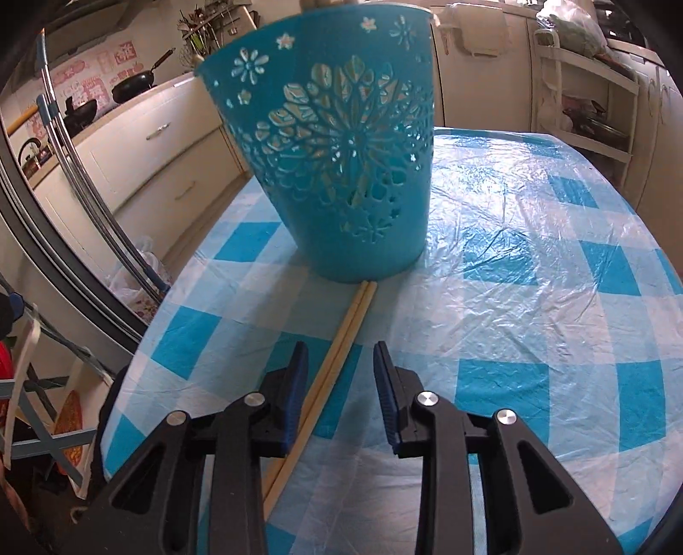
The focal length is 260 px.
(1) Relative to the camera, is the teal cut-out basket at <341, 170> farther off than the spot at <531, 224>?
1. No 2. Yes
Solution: 1. No
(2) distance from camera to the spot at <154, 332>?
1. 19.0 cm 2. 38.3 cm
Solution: 1. 19.0 cm
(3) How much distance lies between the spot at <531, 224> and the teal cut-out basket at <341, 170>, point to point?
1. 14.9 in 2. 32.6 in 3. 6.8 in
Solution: 3. 6.8 in
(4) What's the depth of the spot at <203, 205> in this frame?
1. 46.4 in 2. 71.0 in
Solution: 1. 46.4 in
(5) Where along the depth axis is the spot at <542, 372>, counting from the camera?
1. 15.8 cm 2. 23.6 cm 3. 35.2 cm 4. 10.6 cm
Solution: 4. 10.6 cm
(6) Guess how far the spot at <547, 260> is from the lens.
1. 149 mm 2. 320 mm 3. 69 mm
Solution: 1. 149 mm
